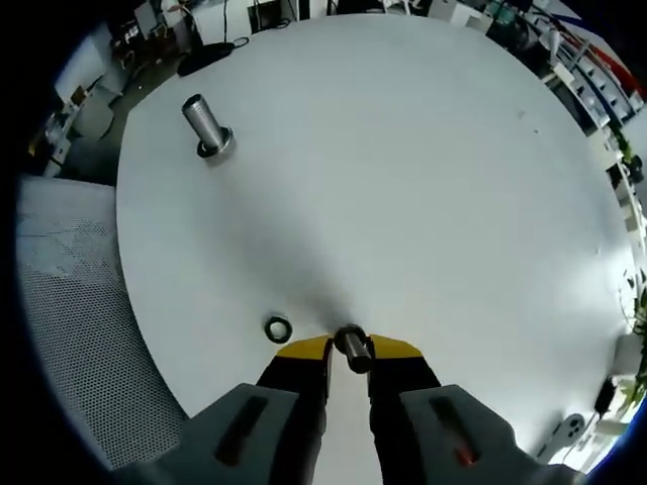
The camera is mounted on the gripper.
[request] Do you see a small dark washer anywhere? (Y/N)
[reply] Y
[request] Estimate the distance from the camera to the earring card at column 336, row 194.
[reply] no earring card in view
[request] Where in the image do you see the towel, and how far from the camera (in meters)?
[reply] no towel in this image
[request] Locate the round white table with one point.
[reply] column 425, row 182
